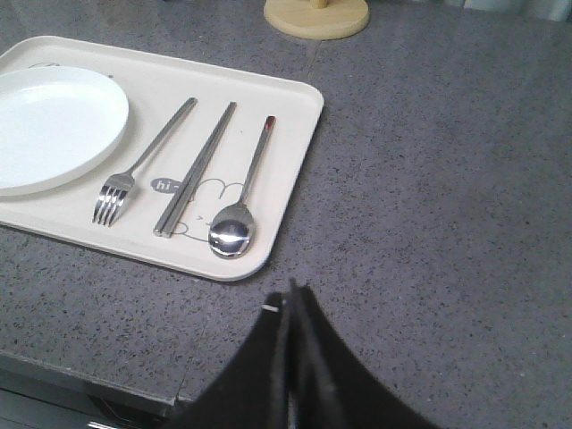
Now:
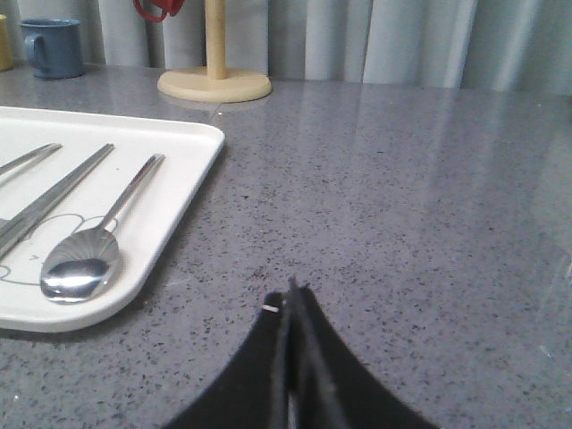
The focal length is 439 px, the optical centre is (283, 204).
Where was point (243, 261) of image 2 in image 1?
[332, 235]
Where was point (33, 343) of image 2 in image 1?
[211, 283]
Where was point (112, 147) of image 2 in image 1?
[234, 105]
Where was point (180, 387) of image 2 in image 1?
hidden
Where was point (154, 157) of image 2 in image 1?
[268, 121]
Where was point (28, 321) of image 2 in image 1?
[210, 275]
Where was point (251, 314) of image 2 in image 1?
[336, 280]
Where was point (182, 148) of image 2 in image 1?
[289, 108]
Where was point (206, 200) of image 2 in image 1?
[307, 171]
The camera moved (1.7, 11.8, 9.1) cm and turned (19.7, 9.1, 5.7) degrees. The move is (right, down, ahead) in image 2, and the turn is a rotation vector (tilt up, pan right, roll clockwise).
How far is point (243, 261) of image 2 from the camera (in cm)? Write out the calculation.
Match in image 1: (332, 235)
Lens distortion: small
Without the rotation = (332, 235) rotated by (-19.7, -9.1, -5.7) degrees = (274, 394)
Shift in y = 394 - 261 = 133 px
Pixels from centre = 394 - 204 = 190 px
Depth = (focal length * move down - pixels from centre * move ahead) / shift = (439 * 11.8 - 190 * 9.1) / 133 = (5180.2 - 1729) / 133 = 3451.2 / 133 = 25.9 cm
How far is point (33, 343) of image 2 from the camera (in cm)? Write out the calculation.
Match in image 1: (211, 283)
Lens distortion: small
Without the rotation = (211, 283) rotated by (-19.7, -9.1, -5.7) degrees = (139, 477)
Shift in y = 477 - 343 = 134 px
Pixels from centre = 477 - 204 = 273 px
Depth = (focal length * move down - pixels from centre * move ahead) / shift = (439 * 11.8 - 273 * 9.1) / 134 = (5180.2 - 2484.3) / 134 = 2695.9 / 134 = 20.1 cm
